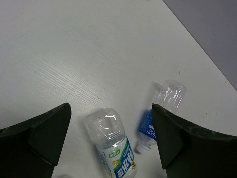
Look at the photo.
closest to cam between the green-label bottle at pixel (112, 148) and the blue-label bottle at pixel (172, 95)?
=> The green-label bottle, it seems.
How far from the camera would you say point (96, 32) is?
=> I'd estimate 36.2 cm.
How far away does point (201, 49) sit from the point where this was shot?
=> Maybe 57.3 cm.
